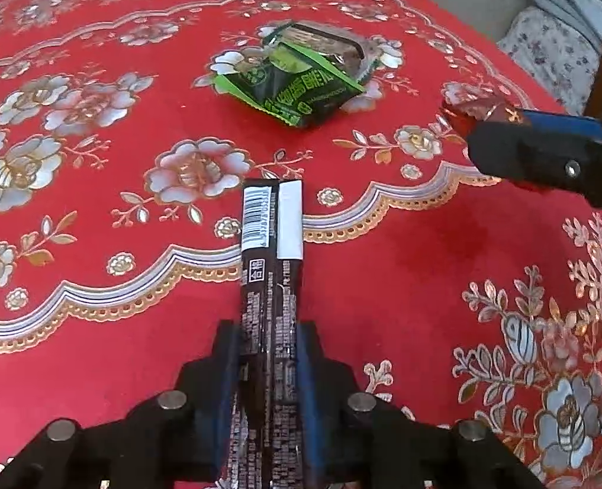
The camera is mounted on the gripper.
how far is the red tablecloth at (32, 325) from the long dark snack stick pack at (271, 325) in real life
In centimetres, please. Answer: 9.7 centimetres.
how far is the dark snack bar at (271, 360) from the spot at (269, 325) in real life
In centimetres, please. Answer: 1.2 centimetres.
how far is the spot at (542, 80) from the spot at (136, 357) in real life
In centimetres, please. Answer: 121.1 centimetres.
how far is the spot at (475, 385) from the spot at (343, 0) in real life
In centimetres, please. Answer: 35.3 centimetres.
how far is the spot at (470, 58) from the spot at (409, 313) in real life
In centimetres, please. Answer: 26.3 centimetres.
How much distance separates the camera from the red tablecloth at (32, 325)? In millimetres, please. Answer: 114 millimetres.
